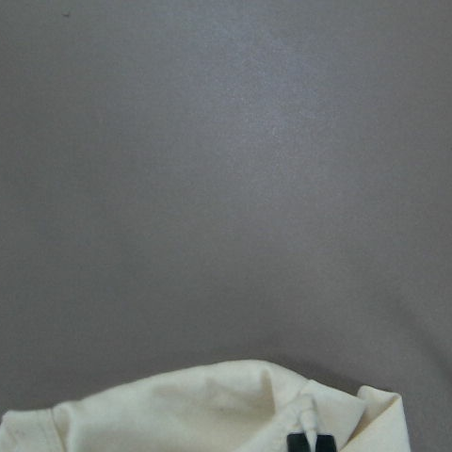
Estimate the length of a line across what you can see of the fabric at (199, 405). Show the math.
Physical size ~ 14.7 cm
Opposite edges: (56, 405), (401, 405)
Size in the image = 401 - 56 = 345 px
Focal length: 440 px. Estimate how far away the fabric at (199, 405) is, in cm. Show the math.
Distance = focal length * physical size / size in the image = 440 * 14.7 / 345 = 18.7 cm
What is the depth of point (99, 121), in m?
0.222
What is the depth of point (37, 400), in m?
0.194
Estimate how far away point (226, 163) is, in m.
0.214
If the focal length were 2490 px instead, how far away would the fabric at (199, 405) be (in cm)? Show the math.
Distance = focal length * physical size / size in the image = 2490 * 14.7 / 345 = 106.1 cm
